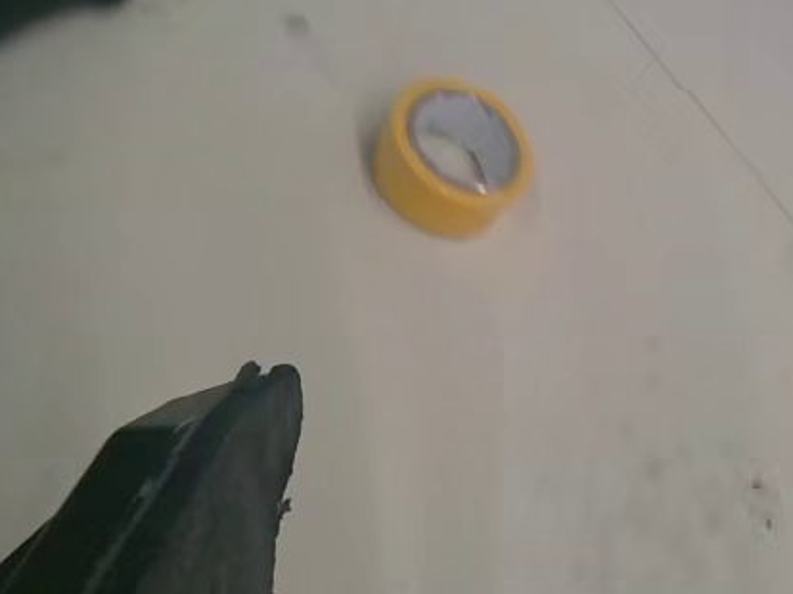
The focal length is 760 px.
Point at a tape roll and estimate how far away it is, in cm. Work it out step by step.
Location: (454, 159)
Endpoints: (396, 104), (503, 211)
Span in pixels = sqrt((503 - 396)^2 + (211 - 104)^2) = 151 px
True span: about 4.3 cm
Depth = focal length * true span / span in pixels = 760 * 4.3 / 151 = 21.6 cm
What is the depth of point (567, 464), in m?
0.22
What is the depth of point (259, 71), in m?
0.22
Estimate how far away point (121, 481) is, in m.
0.06
